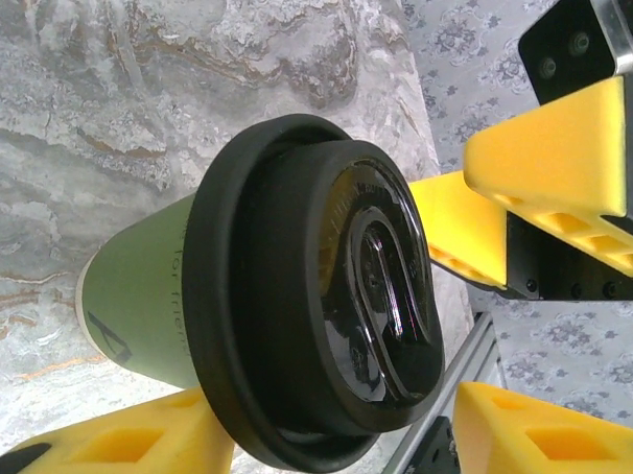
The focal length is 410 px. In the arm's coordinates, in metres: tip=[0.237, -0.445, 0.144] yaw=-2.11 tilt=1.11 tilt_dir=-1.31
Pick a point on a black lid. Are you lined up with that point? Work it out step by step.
Black lid: at (309, 310)
Going straight down, the gripper lands at: (91, 383)
Error right in the picture ≈ -0.021 m (measured parallel to the ground, though from here the point appears right of the landing spot)
Error up in the picture ≈ 0.019 m
Picture right, in the arm's axes = (cos(yaw), sin(yaw)) = (cos(-2.11), sin(-2.11)) = (-0.513, -0.858)
Picture up, in the arm's axes = (-sin(yaw), cos(yaw)) = (0.858, -0.513)
Move = error right * picture right + error up * picture up = -0.021 * (-0.513, -0.858) + 0.019 * (0.858, -0.513) = (0.027, 0.008) m
Target = tip + move = (0.237, -0.445) + (0.027, 0.008) = (0.264, -0.437) m
Distance to move = sqrt(0.027^2 + 0.008^2) = 0.028 m
Lined up (within 0.02 m)? 0.028 >= 0.02, so no
